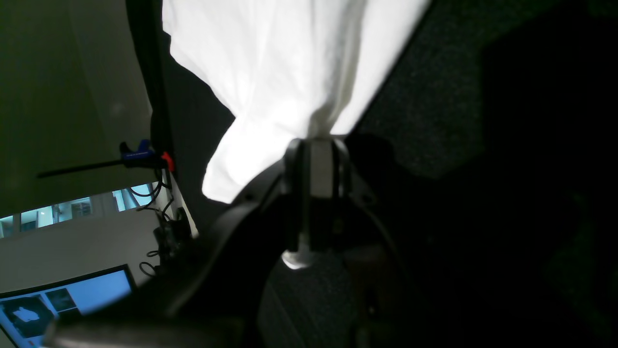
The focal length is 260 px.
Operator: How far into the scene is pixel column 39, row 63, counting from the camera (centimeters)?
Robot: 50.0 cm
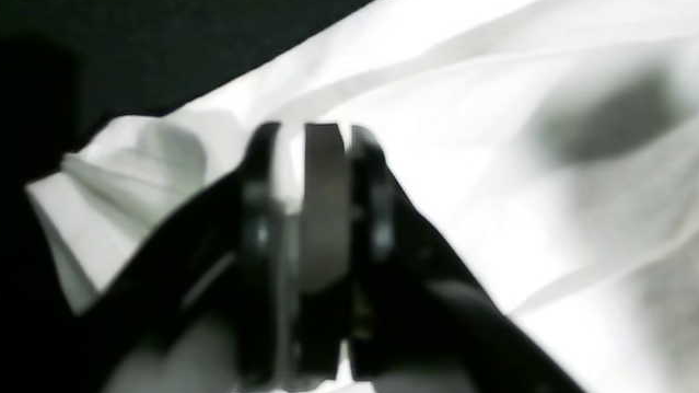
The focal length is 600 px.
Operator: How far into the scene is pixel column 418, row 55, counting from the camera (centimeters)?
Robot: 19.9 cm
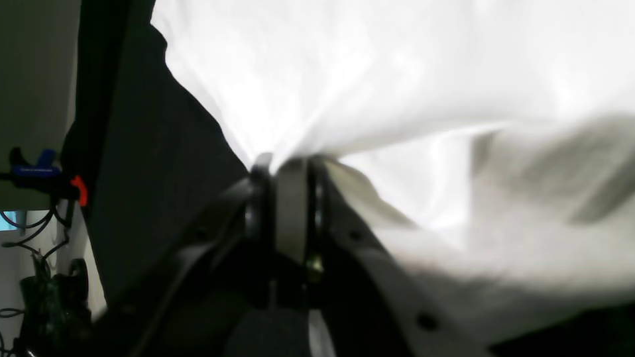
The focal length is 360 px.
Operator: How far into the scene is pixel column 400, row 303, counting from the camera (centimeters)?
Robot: 6.5 cm
